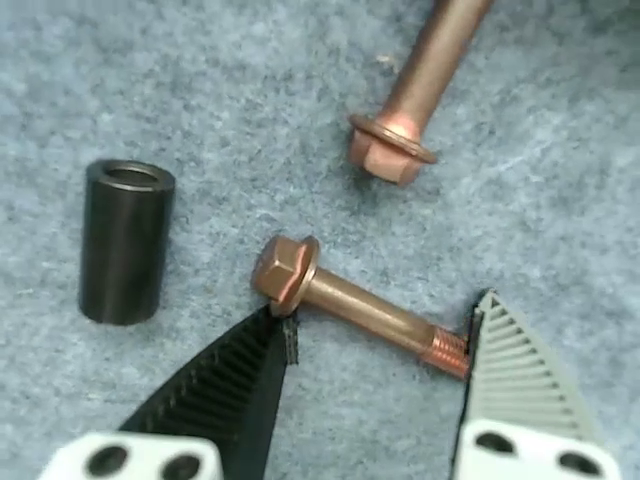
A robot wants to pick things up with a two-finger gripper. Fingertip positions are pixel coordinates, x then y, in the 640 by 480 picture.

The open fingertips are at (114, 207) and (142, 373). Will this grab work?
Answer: No

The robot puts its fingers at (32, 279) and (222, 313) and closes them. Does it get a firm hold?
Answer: Yes

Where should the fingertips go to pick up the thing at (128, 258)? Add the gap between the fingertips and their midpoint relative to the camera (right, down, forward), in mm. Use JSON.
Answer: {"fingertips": [[45, 218], [221, 253]], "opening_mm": 40, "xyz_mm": [-43, -1, 106]}

